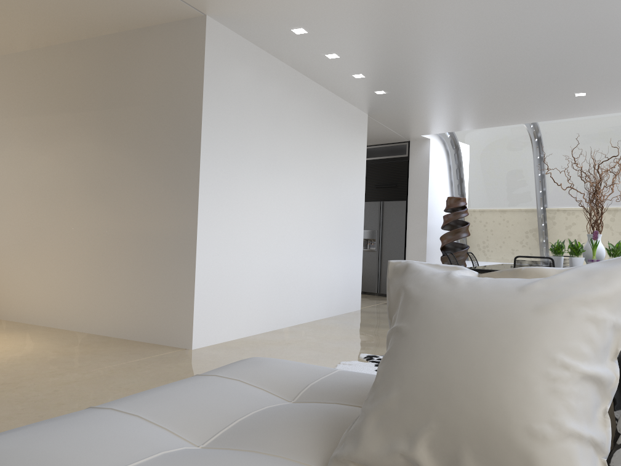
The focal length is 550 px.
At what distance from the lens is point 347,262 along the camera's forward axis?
299 inches

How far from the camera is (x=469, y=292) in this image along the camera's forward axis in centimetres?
111

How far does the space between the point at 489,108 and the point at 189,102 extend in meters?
4.46

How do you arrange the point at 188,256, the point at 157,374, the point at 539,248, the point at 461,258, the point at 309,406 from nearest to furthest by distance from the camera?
the point at 309,406
the point at 157,374
the point at 188,256
the point at 461,258
the point at 539,248

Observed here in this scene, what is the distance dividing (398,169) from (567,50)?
502cm

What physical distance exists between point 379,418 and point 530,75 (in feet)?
19.2

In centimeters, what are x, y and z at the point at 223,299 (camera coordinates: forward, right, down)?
(507, -81, 62)

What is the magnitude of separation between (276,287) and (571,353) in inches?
198

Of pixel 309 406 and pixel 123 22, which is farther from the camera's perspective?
pixel 123 22

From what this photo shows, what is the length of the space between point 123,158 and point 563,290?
15.6 ft

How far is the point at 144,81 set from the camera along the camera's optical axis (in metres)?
5.05

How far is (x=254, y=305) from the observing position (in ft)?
18.2

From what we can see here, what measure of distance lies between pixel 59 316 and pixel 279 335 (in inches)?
87.2

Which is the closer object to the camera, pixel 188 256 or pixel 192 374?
pixel 192 374

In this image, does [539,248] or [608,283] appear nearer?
[608,283]

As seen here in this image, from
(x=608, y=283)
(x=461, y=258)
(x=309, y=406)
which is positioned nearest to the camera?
(x=608, y=283)

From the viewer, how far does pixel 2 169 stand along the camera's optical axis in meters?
5.98

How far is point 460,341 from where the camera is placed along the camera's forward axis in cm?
103

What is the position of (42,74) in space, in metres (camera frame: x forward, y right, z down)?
(5.72, -2.81, -1.66)

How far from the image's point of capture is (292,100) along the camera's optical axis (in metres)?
6.10

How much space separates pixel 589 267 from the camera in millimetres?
1070

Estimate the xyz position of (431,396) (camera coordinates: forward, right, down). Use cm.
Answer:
(101, 22, 30)

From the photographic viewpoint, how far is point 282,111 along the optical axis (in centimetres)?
592
